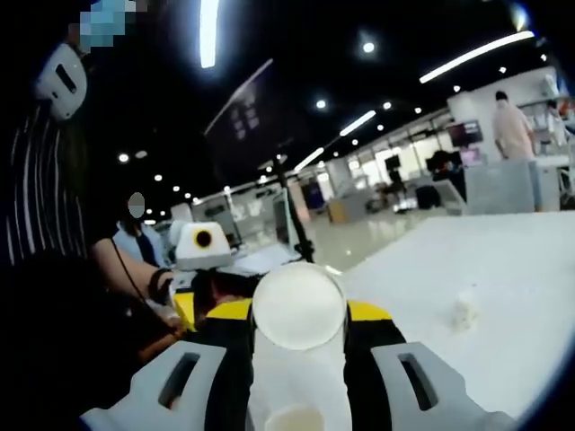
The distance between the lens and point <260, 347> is 432 mm.
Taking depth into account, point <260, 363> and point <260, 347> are 68 mm apart.
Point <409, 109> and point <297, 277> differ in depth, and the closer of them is point <297, 277>.
